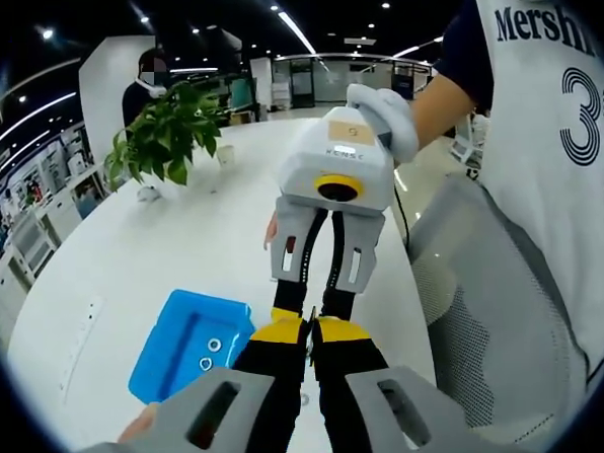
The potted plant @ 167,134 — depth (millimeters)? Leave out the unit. 400
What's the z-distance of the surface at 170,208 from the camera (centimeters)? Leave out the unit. 55.3
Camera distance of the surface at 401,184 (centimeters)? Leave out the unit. 229.4
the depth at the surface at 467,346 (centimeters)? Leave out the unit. 18.8
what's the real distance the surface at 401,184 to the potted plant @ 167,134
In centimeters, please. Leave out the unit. 242.7
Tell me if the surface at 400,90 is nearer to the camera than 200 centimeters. no
